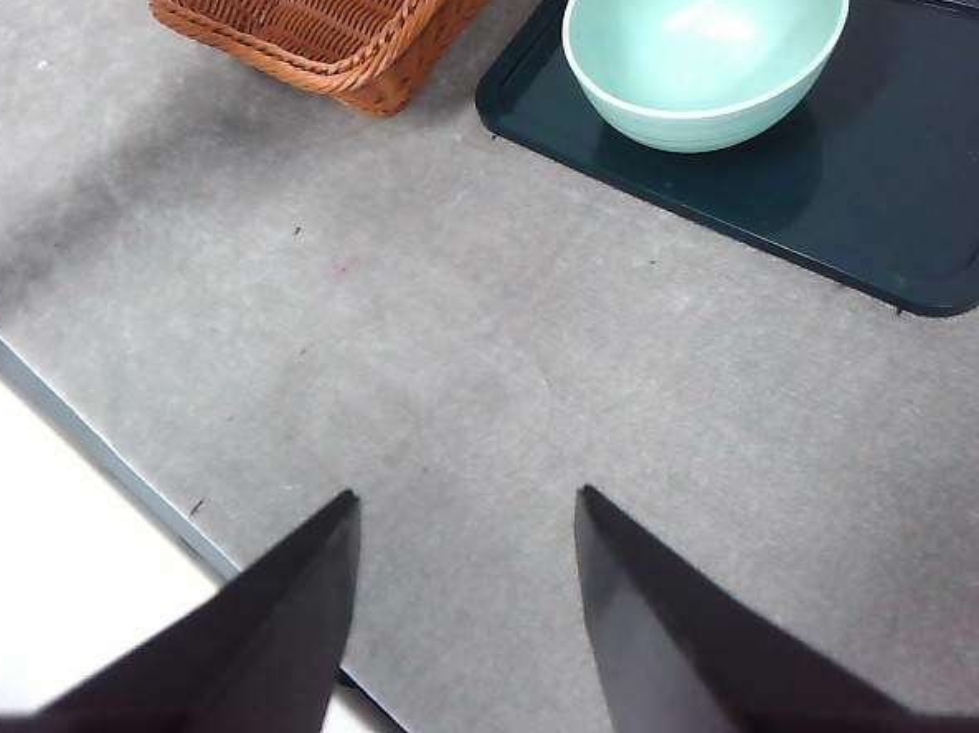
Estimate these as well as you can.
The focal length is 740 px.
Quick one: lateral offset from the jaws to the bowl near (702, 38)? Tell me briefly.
0.121 meters to the right, more or less.
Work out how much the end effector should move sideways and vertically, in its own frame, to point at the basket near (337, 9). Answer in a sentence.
The sideways and vertical offset from the gripper's axis to the basket near (337, 9) is 0.081 meters to the left and 0.093 meters up.
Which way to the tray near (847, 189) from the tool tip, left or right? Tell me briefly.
Right!
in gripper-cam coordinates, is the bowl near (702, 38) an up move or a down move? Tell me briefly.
Up, as the camera sees it.
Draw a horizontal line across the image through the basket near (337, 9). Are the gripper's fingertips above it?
No.
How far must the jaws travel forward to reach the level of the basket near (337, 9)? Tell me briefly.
0.416 meters or so.
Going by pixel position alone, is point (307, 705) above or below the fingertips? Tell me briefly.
Point (307, 705) appears below the fingertips in the photo.
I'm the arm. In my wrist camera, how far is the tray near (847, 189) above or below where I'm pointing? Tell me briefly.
Estimate: 0.012 meters up.
